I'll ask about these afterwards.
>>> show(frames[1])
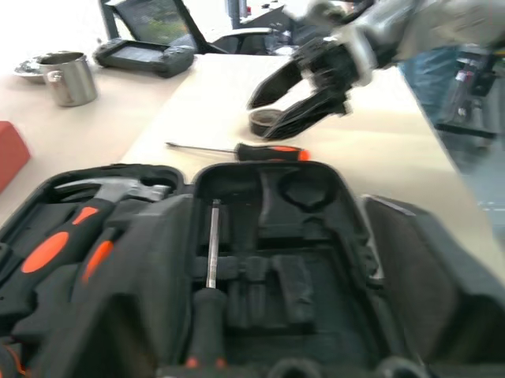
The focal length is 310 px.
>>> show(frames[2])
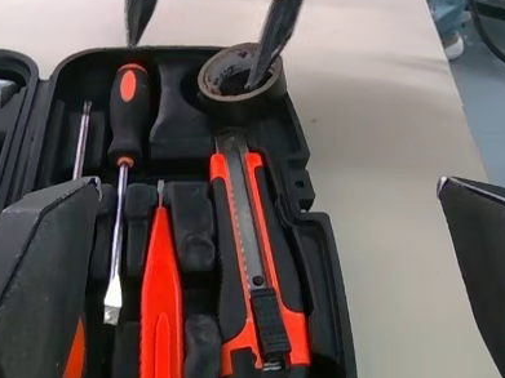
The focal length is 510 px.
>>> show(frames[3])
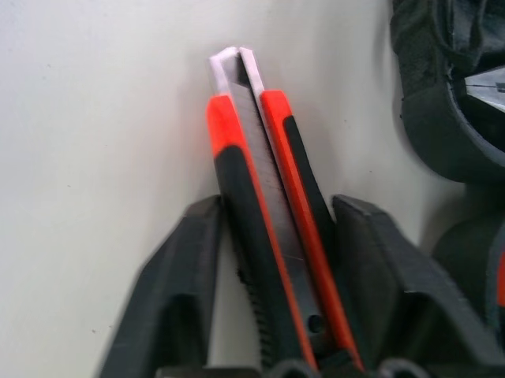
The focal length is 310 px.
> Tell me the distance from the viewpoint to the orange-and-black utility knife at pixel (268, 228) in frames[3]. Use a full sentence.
Looking through the camera, the orange-and-black utility knife at pixel (268, 228) in frames[3] is about 8.9cm away.
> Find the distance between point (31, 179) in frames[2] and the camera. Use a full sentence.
The distance between the lens and point (31, 179) in frames[2] is 24.3cm.
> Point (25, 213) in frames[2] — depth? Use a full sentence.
The estimated depth of point (25, 213) in frames[2] from the camera is 7.6cm.
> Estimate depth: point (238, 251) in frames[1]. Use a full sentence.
Seen from the camera, point (238, 251) in frames[1] lies at a depth of 24.9cm.
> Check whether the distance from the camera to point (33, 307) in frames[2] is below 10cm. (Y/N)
Y.
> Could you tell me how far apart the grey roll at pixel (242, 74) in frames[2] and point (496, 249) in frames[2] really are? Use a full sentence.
The 3D distance between the grey roll at pixel (242, 74) in frames[2] and point (496, 249) in frames[2] comes to 25.2cm.
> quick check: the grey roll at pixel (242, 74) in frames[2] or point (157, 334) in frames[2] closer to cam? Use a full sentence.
From the camera's viewpoint, the closer of the grey roll at pixel (242, 74) in frames[2] and point (157, 334) in frames[2] is point (157, 334) in frames[2].
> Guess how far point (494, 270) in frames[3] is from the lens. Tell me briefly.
Point (494, 270) in frames[3] lies at roughly 8.5cm from the camera.
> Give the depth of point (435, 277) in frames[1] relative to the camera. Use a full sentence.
The camera sees point (435, 277) in frames[1] at a depth of 6.7cm.
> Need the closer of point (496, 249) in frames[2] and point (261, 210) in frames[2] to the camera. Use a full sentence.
Between point (496, 249) in frames[2] and point (261, 210) in frames[2], the one that comes first in depth is point (496, 249) in frames[2].
